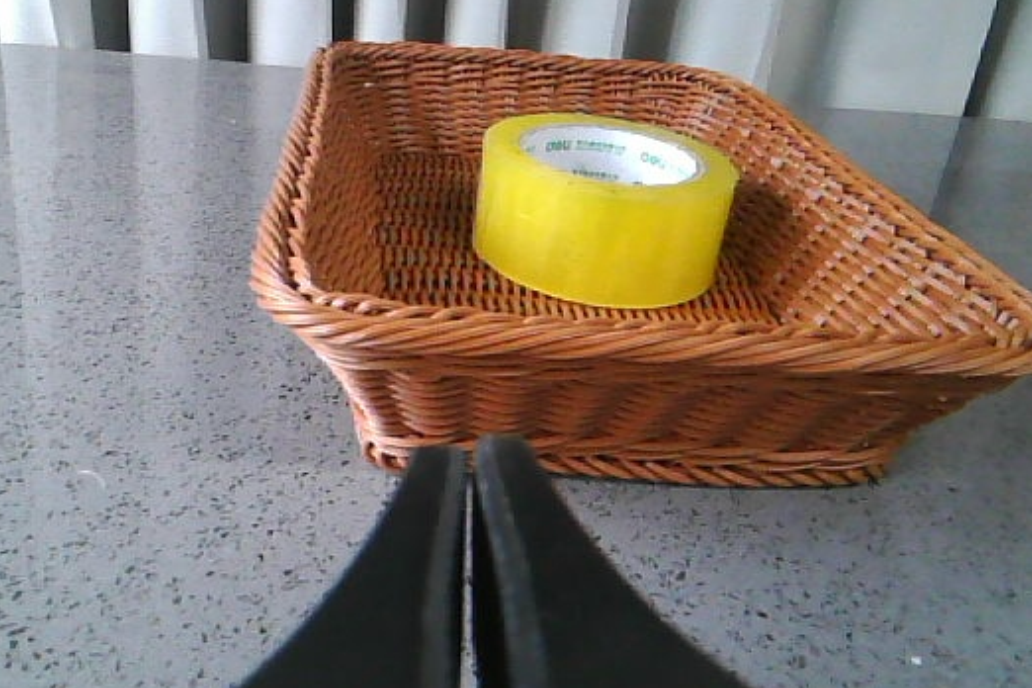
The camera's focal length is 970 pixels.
the tape est. width: 107 mm
distant one of the tape, the brown basket: The tape
